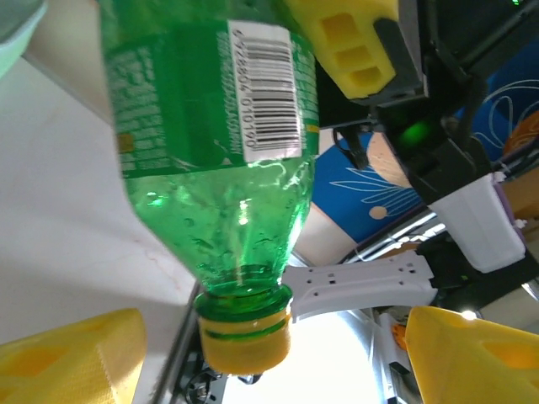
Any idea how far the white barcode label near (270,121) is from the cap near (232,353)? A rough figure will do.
6 centimeters
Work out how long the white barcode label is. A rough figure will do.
3 centimeters
